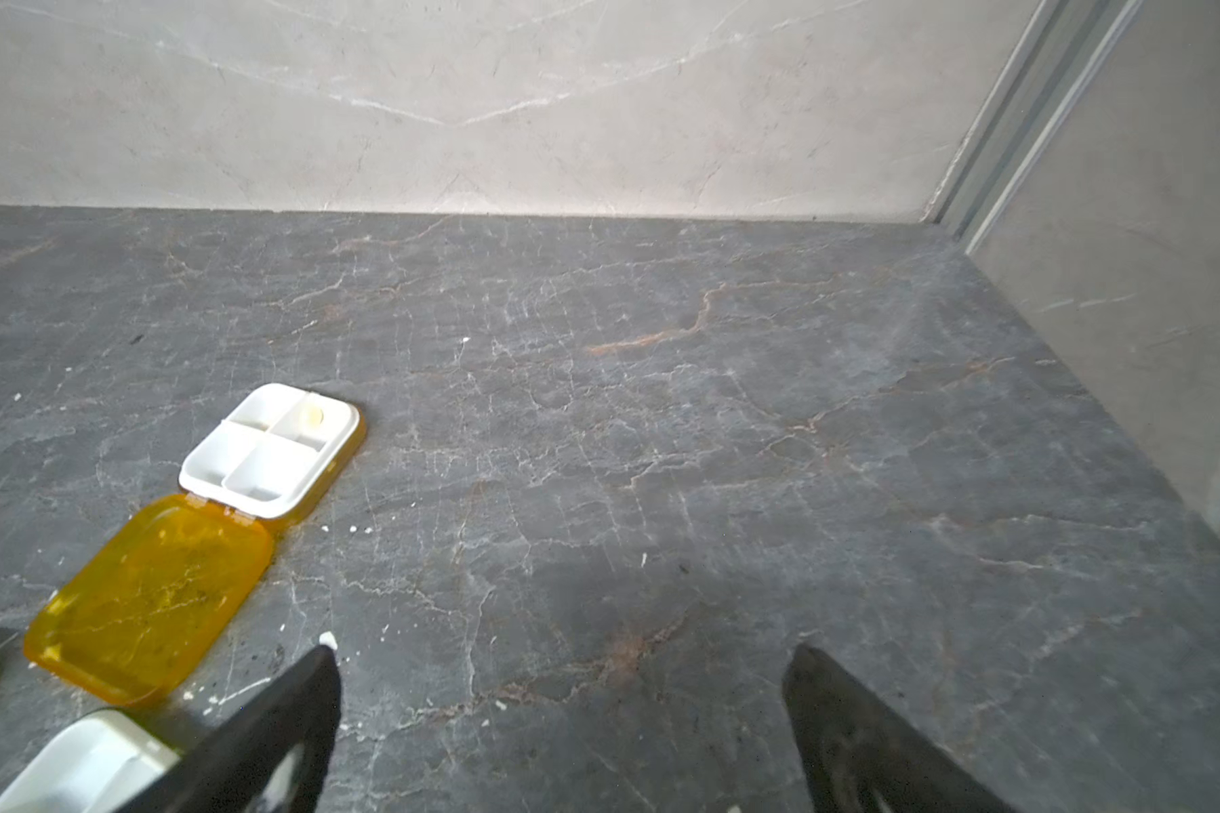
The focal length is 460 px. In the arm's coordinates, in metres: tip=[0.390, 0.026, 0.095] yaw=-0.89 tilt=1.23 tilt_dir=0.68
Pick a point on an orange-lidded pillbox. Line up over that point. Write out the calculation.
Orange-lidded pillbox: at (269, 452)
Going straight down, the gripper lands at: (577, 752)
Offset right in the picture ≈ -0.150 m
Offset up in the picture ≈ 0.109 m
Picture right, in the arm's axes = (cos(yaw), sin(yaw)) = (cos(-0.89), sin(-0.89)) = (0.629, -0.777)
Picture up, in the arm's axes = (-sin(yaw), cos(yaw)) = (0.777, 0.629)
Move = offset right × picture right + offset up × picture up = -0.150 × (0.629, -0.777) + 0.109 × (0.777, 0.629) = (-0.010, 0.185) m
New position = tip + move = (0.390, 0.026) + (-0.010, 0.185) = (0.380, 0.211) m
Length of the move = √((-0.010)² + 0.185²) = 0.185 m
Lined up before the move (within 0.02 m)? 0.185 ≥ 0.02, so no
